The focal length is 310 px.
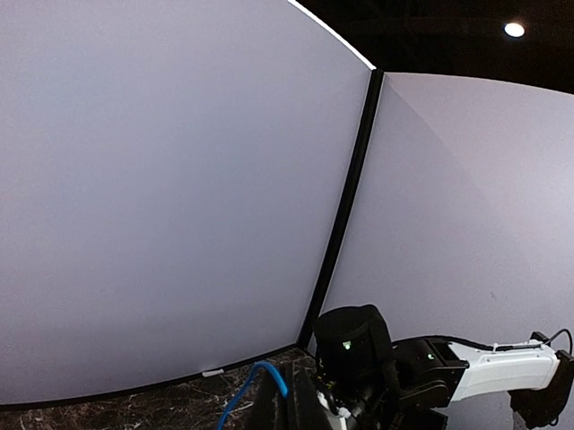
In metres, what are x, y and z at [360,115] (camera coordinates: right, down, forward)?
(0.255, -0.317, 0.906)

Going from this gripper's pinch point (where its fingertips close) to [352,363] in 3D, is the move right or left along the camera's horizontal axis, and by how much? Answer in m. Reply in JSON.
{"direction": "right", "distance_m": 0.065}

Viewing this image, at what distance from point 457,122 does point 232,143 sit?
0.597 meters

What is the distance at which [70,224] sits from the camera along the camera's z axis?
0.432m

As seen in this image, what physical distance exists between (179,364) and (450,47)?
353.6 cm

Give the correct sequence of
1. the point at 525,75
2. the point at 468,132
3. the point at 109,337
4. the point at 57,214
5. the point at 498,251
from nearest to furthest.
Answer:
the point at 57,214, the point at 109,337, the point at 498,251, the point at 468,132, the point at 525,75

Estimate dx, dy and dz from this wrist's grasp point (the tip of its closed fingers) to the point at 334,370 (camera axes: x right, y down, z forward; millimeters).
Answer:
(50, 93, 173)

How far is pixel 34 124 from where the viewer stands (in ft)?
1.136

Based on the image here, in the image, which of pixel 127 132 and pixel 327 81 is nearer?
pixel 127 132

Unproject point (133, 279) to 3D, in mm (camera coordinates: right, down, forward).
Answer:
(-283, 123, 542)

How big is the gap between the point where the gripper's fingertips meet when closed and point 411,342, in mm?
285

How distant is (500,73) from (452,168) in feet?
9.771

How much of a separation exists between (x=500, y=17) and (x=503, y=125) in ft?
6.858

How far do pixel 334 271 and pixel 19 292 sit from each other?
862 millimetres

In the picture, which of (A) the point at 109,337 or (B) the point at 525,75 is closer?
(A) the point at 109,337

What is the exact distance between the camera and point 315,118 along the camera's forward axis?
0.768 m

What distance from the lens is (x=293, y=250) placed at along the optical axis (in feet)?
2.809

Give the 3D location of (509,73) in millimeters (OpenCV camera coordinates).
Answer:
(2465, -1525, 2403)

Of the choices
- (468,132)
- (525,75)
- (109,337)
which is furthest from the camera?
(525,75)

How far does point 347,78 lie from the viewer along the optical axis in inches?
32.00

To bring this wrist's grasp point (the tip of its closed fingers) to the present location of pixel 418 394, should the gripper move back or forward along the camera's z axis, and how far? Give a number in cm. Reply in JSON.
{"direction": "forward", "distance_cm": 15.3}

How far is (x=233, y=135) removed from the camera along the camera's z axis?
0.613m

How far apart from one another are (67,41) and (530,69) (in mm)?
3710

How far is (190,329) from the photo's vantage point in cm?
67.2

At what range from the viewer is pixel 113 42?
0.390 meters

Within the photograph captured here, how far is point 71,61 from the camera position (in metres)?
0.355

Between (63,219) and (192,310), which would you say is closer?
(63,219)
